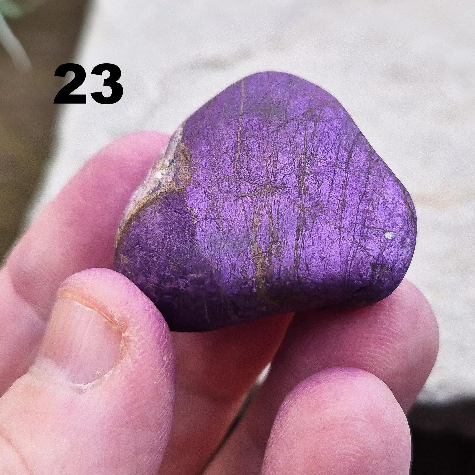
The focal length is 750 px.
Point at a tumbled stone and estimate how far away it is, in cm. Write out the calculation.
Location: (265, 210)
Endpoints: (118, 245), (398, 181)
Apparent size = √((398 - 118)² + (245 - 181)²) = 287 px
Physical size ≈ 3.8 cm
Distance = focal length · physical size / apparent size = 750 · 3.8 / 287 = 9.9 cm
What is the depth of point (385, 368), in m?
0.105
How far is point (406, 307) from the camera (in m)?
0.105
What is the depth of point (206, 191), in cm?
9.9
